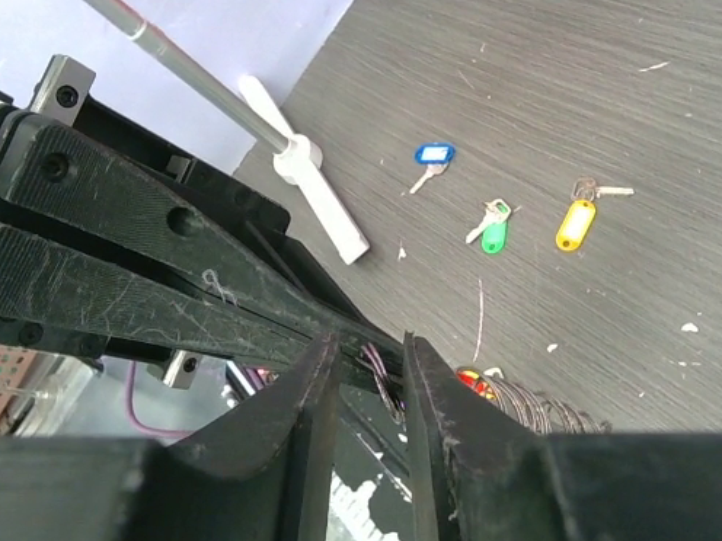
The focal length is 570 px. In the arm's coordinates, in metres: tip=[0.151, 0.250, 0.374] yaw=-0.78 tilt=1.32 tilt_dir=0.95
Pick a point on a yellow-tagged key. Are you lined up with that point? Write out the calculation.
Yellow-tagged key: pixel (581, 213)
Going straight down, the gripper lands at: (629, 459)
Error right in the picture ~ -0.005 m
Error up in the picture ~ 0.208 m
Picture right, in the arm's axes = (cos(yaw), sin(yaw)) = (cos(-0.78), sin(-0.78)) = (0.711, -0.703)
Picture up, in the arm's axes = (-sin(yaw), cos(yaw)) = (0.703, 0.711)
Move = error right * picture right + error up * picture up = -0.005 * (0.711, -0.703) + 0.208 * (0.703, 0.711) = (0.143, 0.151) m
Goal = tip + move = (0.151, 0.250) + (0.143, 0.151) = (0.294, 0.401) m
Length of the move = sqrt(0.143**2 + 0.151**2) = 0.208 m
Lined up (within 0.02 m)? 0.208 >= 0.02, so no
